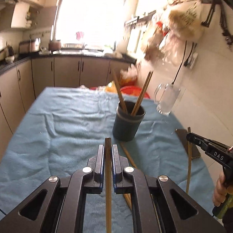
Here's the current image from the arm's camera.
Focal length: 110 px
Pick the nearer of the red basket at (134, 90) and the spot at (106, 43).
red basket at (134, 90)
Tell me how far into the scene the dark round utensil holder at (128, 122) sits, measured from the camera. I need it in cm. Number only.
29.1
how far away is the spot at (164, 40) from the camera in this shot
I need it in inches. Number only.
22.3
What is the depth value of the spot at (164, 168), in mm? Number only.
287
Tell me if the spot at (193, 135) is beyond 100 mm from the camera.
yes
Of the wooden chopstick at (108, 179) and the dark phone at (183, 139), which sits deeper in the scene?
dark phone
